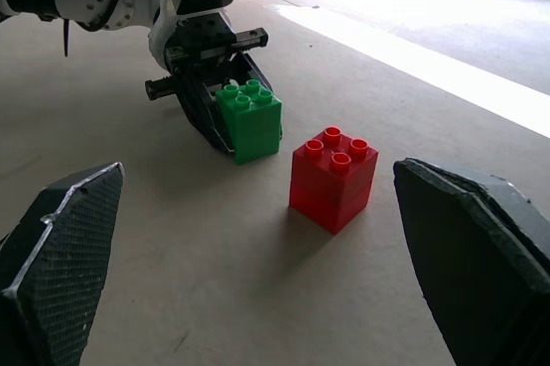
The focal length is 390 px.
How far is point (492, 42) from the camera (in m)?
0.384
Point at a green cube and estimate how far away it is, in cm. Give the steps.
Position in the image: (250, 109)
Endpoints: (244, 85), (265, 154)
Apparent span = √((265 - 244)² + (154 - 85)²) = 72 px
True span ≈ 4.6 cm
Depth = focal length · true span / apparent span = 390 · 4.6 / 72 = 24.9 cm
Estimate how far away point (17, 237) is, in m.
0.065
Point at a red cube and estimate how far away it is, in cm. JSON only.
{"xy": [335, 165], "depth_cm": 18.3}
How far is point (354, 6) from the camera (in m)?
0.493
